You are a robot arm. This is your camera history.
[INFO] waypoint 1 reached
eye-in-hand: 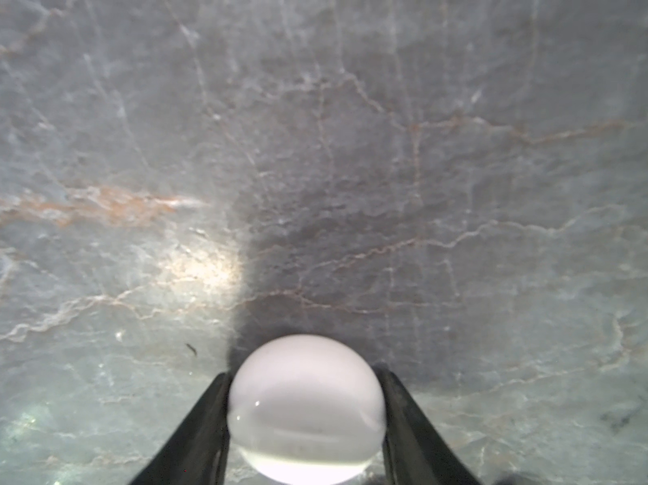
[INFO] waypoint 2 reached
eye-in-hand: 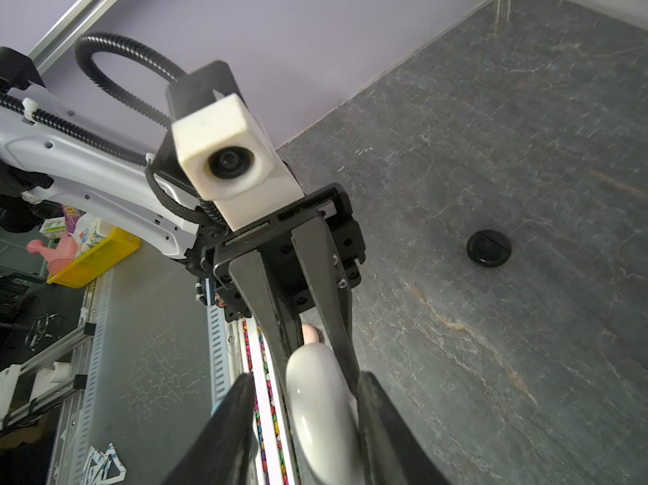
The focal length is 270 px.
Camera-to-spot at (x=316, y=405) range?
99mm

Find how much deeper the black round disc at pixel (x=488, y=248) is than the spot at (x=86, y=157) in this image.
142mm

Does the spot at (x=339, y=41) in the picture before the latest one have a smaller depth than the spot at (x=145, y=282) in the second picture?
Yep

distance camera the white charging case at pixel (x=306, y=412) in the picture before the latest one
78mm

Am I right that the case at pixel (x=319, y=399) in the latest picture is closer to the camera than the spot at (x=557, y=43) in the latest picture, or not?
Yep

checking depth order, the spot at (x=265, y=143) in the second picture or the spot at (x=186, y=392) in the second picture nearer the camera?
The spot at (x=265, y=143) in the second picture

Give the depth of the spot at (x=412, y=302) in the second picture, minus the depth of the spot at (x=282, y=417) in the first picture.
327mm

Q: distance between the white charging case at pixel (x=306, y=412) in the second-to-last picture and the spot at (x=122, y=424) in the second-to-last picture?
87mm

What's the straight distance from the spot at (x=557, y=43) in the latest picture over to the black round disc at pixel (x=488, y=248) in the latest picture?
379mm

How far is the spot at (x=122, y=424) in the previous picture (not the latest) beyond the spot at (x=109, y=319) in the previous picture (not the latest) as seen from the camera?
21mm

